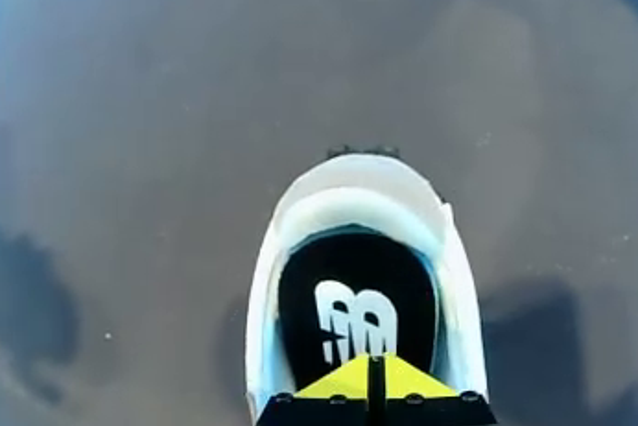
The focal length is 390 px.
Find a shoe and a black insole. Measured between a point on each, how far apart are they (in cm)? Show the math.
Shoe: at (364, 272), depth ~ 12.2 cm
Black insole: at (334, 321), depth ~ 13.2 cm
Gap in the image plane ~ 2.2 cm
Depth gap = 13.2 - 12.2 = 1.0 cm
Distance = sqrt(gap in the image plane**2 + depth gap**2) = sqrt(2.2**2 + 1.0**2) = 2.4 cm
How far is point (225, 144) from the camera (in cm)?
23.0
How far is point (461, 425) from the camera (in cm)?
7.7
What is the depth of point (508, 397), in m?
0.208
